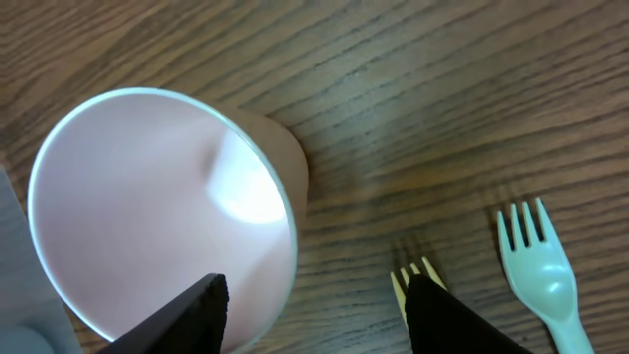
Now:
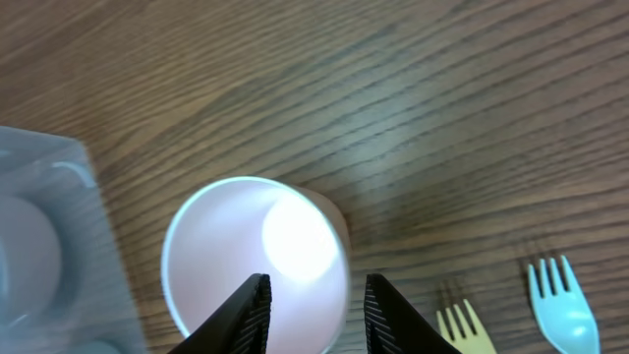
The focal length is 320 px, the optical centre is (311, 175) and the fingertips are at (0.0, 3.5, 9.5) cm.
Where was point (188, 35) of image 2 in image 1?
out of view
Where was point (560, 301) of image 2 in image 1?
[534, 253]
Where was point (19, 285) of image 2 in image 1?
out of view
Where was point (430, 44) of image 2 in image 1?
out of view
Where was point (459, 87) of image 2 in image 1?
out of view
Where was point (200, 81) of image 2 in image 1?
[106, 11]
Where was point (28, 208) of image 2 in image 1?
out of view
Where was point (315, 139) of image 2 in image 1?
[244, 76]
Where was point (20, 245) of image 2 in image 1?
out of view
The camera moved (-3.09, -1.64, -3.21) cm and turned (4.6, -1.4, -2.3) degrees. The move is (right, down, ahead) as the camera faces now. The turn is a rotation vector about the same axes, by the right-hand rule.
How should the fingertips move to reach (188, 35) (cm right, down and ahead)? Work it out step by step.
Match in image 1: out of view, so can't triangulate
Depth ≈ 22.0 cm
Right of the camera ≈ -8.6 cm
Down from the camera ≈ -9.7 cm
From the fingertips = (right, down, depth) - fingertips = (-8.6, -9.7, 22.0) - (0.0, 3.5, 9.5) = (-8.6, -13.2, 12.5) cm
Between the fingers? no
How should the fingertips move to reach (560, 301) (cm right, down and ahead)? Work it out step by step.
Match in image 1: (534, 253)
Lens distortion: small, but the shift is too small to rely on once the turn is undone
Depth ≈ 16.5 cm
Right of the camera ≈ 13.0 cm
Down from the camera ≈ 6.6 cm
From the fingertips = (right, down, depth) - fingertips = (13.0, 6.6, 16.5) - (0.0, 3.5, 9.5) = (13.0, 3.1, 7.0) cm
Between the fingers? no
